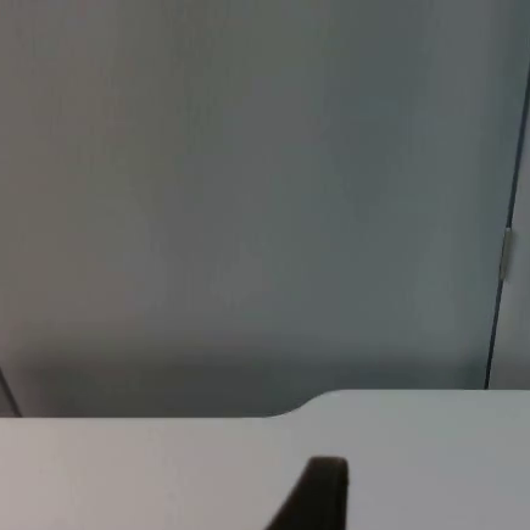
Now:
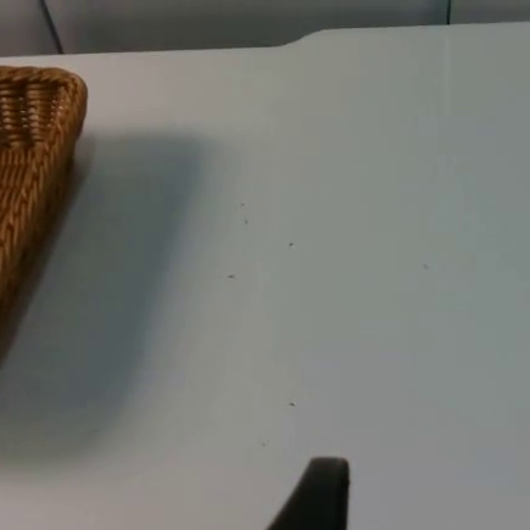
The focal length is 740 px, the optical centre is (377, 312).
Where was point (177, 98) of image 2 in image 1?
[118, 510]
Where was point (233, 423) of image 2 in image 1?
out of view
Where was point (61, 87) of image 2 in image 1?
out of view
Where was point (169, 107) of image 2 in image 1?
[106, 529]
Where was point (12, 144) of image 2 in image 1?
out of view
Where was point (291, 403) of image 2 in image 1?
out of view
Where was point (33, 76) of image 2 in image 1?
out of view
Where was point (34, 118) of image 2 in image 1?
out of view
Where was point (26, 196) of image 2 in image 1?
out of view
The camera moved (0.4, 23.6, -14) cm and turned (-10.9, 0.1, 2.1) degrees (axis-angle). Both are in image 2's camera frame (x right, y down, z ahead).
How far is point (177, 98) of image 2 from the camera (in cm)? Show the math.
Same point in image 1: (118, 510)
Lens distortion: small
Without the rotation = (118, 510) rotated by (10.9, -0.1, -2.1) degrees = (130, 374)
Shift in y = 374 - 98 = 276 px
Pixels from centre = 374 - 312 = 62 px
Depth = (focal length * move down - pixels from centre * move ahead) / shift = (740 * 23.6 - 62 * (-14)) / 276 = (17464 - (-868)) / 276 = 18332 / 276 = 66.4 cm
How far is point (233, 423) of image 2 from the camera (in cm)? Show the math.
Same point in image 1: out of view, so can't triangulate
Depth ≈ 43.8 cm
